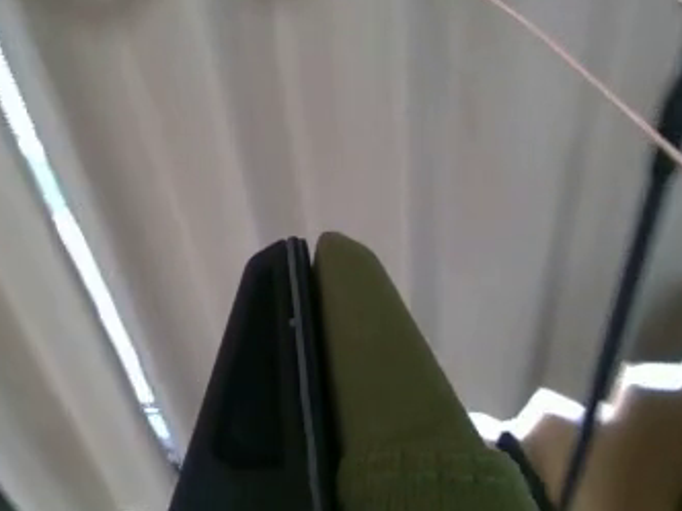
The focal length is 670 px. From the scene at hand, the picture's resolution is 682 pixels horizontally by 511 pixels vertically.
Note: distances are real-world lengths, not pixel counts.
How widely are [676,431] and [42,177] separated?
1153mm

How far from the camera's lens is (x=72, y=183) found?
65.0 cm

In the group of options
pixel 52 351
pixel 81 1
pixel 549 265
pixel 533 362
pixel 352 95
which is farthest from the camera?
pixel 533 362

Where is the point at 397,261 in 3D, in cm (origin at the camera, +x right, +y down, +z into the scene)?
(6.9, 0.8, 86.8)

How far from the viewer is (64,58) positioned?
599 mm

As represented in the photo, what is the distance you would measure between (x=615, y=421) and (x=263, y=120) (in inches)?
36.54

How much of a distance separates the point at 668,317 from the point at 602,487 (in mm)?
309

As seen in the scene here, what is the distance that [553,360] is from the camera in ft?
3.864

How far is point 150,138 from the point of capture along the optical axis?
2.297 feet

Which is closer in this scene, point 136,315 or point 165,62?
point 165,62

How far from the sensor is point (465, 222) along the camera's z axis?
0.940 metres

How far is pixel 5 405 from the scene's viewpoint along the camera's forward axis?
84.8 cm

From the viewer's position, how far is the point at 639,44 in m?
0.814

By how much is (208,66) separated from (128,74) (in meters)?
0.088

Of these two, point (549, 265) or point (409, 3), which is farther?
point (549, 265)

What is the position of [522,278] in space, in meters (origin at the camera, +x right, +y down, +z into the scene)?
(0.262, 0.034, 1.023)

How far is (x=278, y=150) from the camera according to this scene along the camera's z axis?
2.494 feet

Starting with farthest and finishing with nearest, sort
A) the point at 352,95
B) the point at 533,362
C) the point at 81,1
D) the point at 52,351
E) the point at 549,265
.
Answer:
the point at 533,362
the point at 549,265
the point at 52,351
the point at 352,95
the point at 81,1

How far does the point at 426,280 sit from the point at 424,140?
0.243 metres

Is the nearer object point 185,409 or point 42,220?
point 42,220

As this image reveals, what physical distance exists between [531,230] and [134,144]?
0.554 meters

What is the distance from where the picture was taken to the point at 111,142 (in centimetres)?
67.4

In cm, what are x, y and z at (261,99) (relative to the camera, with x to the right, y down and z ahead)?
(-8.4, -16.3, 70.7)
